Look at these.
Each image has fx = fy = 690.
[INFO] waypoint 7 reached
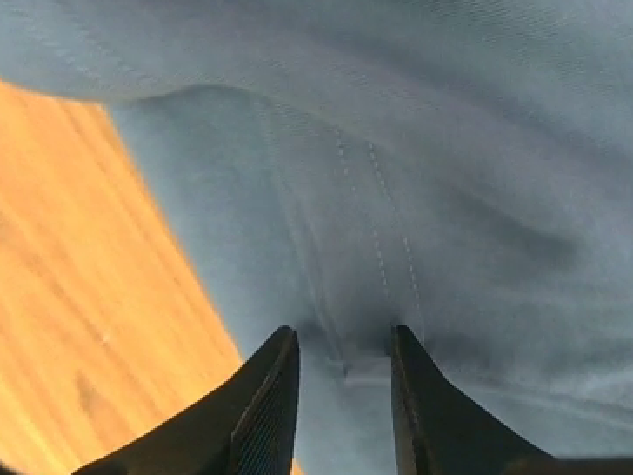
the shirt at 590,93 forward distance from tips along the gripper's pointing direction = 2 centimeters
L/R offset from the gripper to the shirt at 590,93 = 4 centimeters right
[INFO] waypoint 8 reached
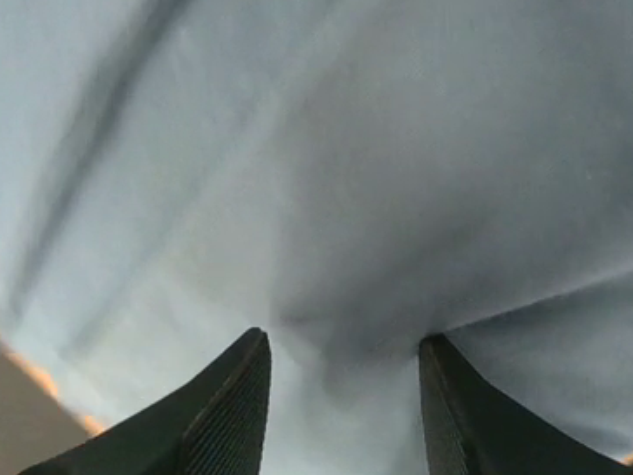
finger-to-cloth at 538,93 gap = 7 centimeters
